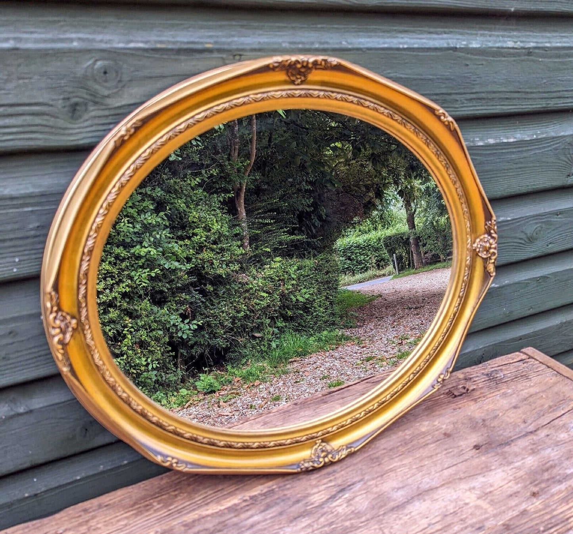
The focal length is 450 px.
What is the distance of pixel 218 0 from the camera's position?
81cm

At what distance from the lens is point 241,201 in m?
0.85

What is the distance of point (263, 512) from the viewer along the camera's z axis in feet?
2.63

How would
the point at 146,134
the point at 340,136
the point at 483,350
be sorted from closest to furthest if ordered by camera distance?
the point at 146,134, the point at 340,136, the point at 483,350

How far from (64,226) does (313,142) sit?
1.55ft

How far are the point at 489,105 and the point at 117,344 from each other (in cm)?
98

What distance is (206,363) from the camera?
795 mm

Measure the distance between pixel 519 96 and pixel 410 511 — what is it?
3.17 feet

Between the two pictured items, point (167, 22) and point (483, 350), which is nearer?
point (167, 22)

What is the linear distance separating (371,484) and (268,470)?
0.65 feet

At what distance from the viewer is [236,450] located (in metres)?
0.85

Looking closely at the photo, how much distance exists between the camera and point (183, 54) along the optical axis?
31.7 inches

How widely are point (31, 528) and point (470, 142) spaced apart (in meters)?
1.19

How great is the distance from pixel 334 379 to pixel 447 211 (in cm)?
45

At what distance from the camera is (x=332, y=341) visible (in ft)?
3.06

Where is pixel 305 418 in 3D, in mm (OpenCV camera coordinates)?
(40, 313, 938)

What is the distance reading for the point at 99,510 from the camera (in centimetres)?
82

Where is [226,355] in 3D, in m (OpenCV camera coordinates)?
(-0.11, 0.16, 0.83)

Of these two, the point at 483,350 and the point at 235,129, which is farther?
the point at 483,350

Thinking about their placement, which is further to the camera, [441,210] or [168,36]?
[441,210]

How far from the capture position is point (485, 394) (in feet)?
3.55

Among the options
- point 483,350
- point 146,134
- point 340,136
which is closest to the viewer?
point 146,134

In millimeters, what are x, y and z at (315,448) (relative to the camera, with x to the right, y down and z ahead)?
(59, 365, 912)
